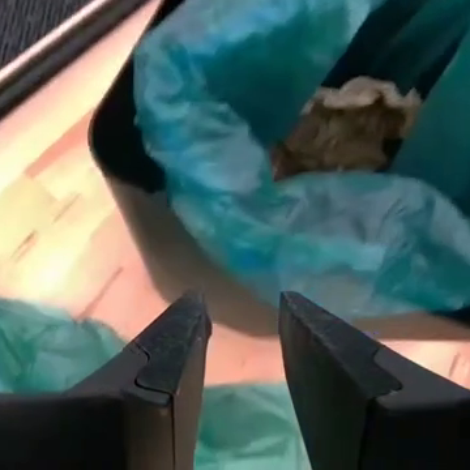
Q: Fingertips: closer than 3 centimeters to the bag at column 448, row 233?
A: no
